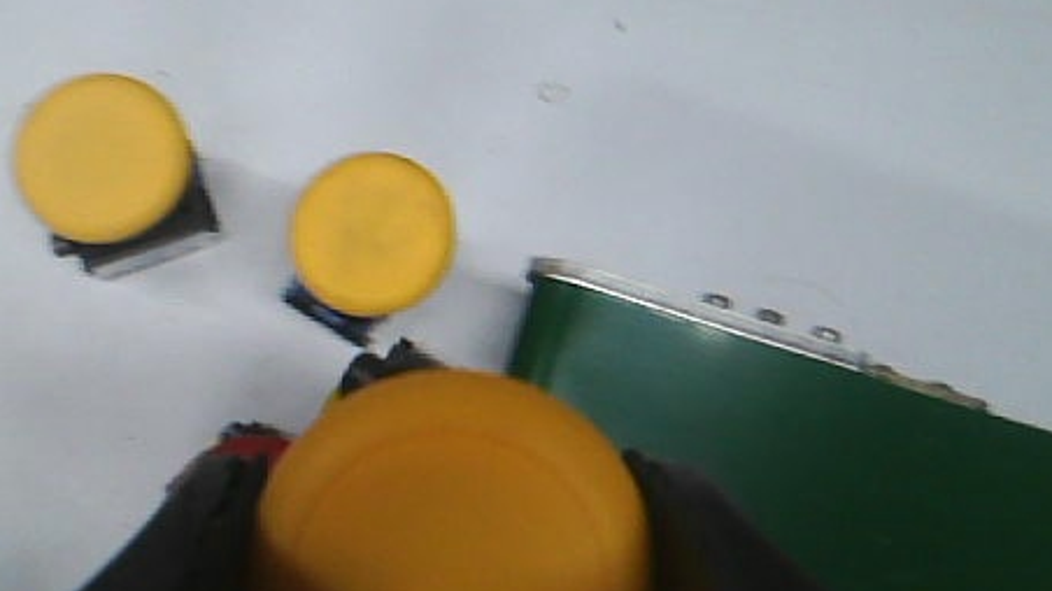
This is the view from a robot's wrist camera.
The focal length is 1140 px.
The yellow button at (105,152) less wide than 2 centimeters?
no
